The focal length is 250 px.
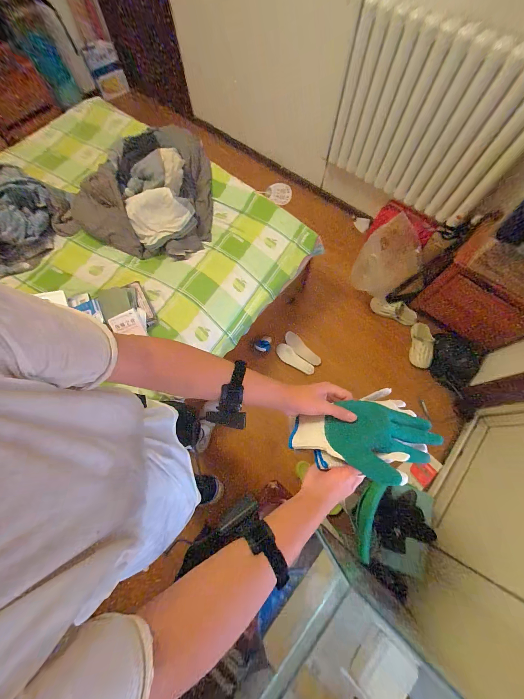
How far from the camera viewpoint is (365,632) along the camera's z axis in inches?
24.39

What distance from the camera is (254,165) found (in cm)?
167.4

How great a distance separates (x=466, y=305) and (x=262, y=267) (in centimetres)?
104.9

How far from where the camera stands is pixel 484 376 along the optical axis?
1269 millimetres

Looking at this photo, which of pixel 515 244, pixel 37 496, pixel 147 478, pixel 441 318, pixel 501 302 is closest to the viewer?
pixel 37 496

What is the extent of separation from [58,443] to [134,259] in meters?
1.117

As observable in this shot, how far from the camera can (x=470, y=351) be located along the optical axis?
133.3 centimetres

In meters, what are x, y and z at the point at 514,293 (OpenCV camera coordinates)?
(1.115, -0.249, 1.128)

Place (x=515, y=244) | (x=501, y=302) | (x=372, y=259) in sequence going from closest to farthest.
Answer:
(x=515, y=244) → (x=501, y=302) → (x=372, y=259)

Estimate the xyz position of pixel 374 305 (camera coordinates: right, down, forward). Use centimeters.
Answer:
(70.8, -27.8, 160.5)

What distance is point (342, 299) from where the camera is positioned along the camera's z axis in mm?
1533

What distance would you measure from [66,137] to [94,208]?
508 mm

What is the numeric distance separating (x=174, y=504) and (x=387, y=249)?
1607mm

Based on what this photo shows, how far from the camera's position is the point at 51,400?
0.256 m

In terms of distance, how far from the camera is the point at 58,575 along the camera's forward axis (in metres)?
0.243

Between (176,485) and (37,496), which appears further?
(176,485)

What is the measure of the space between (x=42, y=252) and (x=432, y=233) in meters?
1.917

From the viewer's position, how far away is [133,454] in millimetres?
429

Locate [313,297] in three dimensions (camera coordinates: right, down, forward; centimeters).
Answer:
(31.2, -31.6, 154.0)

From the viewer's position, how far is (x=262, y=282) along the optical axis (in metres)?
1.195

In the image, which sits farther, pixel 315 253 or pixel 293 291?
pixel 293 291

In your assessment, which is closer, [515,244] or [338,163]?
[515,244]

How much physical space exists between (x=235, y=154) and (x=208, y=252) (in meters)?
0.841
